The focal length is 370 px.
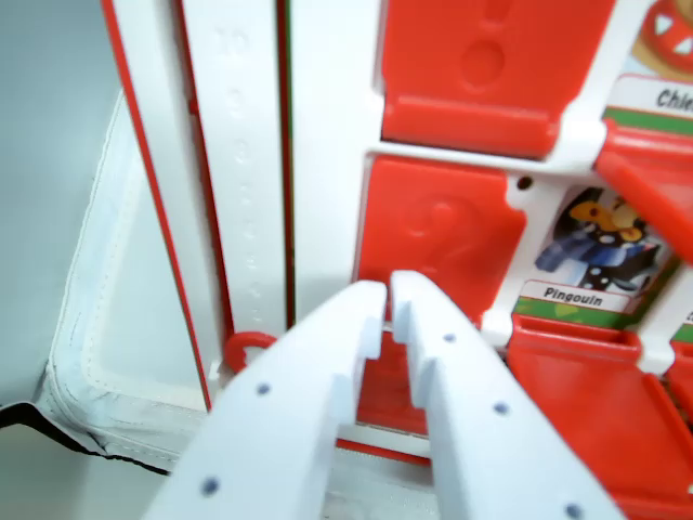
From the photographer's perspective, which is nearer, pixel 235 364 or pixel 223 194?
pixel 223 194

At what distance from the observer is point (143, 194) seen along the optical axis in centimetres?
14.4

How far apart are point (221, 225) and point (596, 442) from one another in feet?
0.254

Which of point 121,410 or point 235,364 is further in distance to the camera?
point 121,410

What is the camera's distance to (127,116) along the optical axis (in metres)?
0.151

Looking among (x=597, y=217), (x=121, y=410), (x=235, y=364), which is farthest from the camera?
(x=121, y=410)

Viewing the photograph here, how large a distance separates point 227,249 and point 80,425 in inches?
4.14

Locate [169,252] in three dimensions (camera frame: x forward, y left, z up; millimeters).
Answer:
(82, 39, -2)

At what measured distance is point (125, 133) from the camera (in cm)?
15.0

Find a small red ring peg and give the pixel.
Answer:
(247,349)

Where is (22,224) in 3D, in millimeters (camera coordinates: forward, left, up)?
(120, 105, 7)

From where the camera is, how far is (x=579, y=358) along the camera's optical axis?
76 mm

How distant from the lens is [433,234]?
69mm

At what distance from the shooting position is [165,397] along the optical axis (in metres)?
0.130

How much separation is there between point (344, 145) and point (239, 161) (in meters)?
0.020

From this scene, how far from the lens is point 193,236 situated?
0.257 feet

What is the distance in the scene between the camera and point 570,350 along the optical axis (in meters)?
0.077
